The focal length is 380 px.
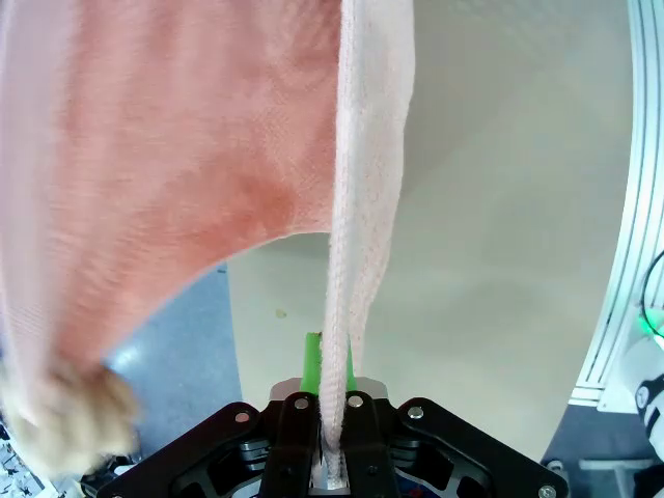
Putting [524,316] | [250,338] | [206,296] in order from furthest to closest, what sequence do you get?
[206,296], [250,338], [524,316]

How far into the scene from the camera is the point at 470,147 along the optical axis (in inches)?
17.32

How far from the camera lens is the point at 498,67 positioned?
39.5 centimetres

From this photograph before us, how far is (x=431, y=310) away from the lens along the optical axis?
52.5 centimetres

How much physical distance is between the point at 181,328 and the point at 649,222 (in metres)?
2.166

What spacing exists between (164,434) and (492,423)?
2822 mm

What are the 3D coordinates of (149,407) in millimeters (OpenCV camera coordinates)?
(-1400, 1174, 2504)

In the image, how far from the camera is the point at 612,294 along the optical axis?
21.30 inches

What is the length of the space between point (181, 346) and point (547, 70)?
7.288ft

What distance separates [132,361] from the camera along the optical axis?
2.387 metres

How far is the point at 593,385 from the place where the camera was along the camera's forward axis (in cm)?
59.7

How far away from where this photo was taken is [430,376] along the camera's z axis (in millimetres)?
558

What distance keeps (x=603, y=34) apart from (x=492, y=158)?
238 millimetres

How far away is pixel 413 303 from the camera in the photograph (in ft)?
1.744

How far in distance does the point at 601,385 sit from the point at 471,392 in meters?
0.333

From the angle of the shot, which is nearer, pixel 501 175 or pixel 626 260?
pixel 501 175

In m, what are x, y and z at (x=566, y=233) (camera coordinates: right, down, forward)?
(0.308, -0.027, 0.425)

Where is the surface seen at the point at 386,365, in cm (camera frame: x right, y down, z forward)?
(8.7, 17.7, 57.9)

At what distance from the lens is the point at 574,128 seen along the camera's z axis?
383 mm

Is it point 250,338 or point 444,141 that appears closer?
point 444,141

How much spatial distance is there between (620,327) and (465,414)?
0.346m

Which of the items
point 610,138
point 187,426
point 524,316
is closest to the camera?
point 610,138

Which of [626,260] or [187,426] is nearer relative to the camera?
[626,260]
